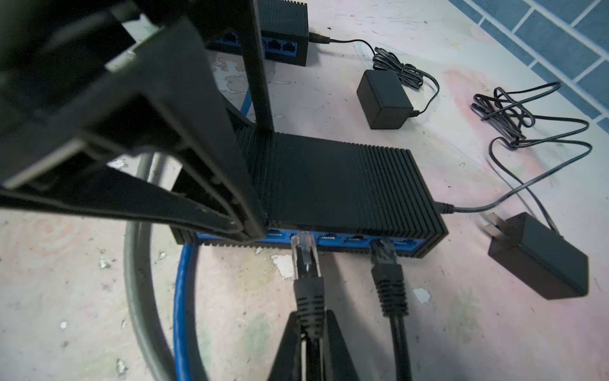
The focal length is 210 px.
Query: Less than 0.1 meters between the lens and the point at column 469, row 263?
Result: nope
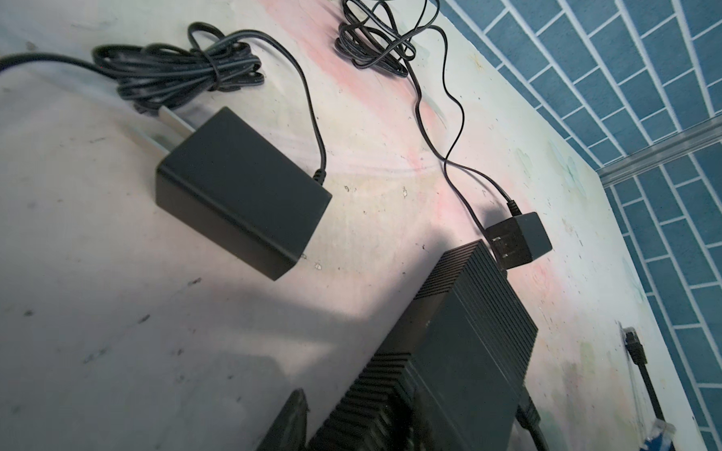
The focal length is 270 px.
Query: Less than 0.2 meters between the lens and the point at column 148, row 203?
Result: yep
